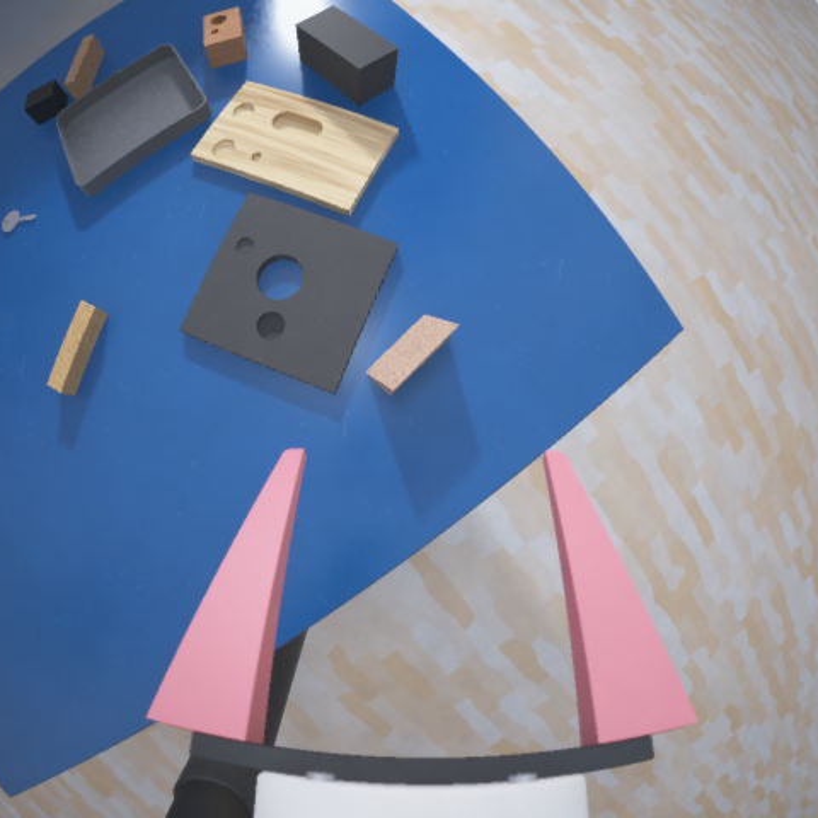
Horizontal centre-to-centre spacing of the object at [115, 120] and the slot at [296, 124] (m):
0.205
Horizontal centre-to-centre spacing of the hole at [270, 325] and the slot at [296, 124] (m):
0.208
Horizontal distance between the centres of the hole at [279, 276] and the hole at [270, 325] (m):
0.044
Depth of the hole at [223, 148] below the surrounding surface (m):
0.005
